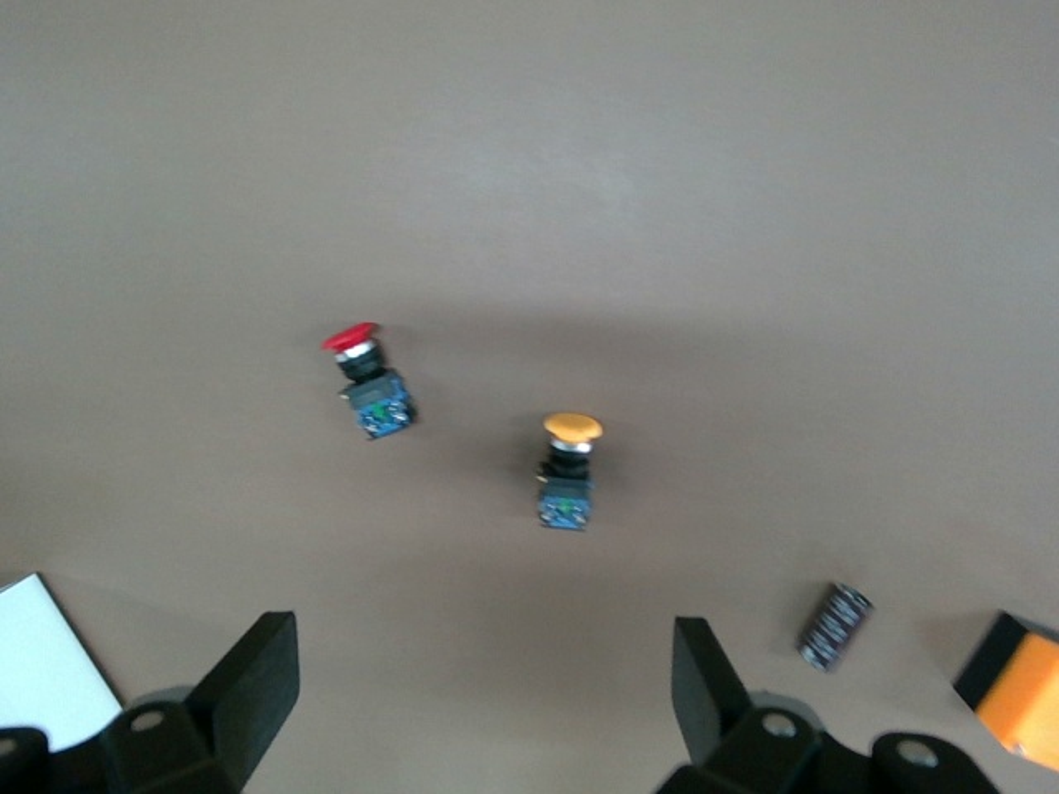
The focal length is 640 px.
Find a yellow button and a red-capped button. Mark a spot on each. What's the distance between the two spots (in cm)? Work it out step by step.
Yellow button: at (575, 429), depth ≈ 45.3 cm
Red-capped button: at (358, 334), depth ≈ 43.8 cm
Gap in the image plane ≈ 16.3 cm
Depth gap = 45.3 - 43.8 = 1.5 cm
Distance = sqrt(gap in the image plane^2 + depth gap^2) = sqrt(16.3^2 + 1.5^2) = 16.4 cm
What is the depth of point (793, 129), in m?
0.421
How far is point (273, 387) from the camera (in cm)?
48.0
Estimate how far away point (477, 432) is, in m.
0.481
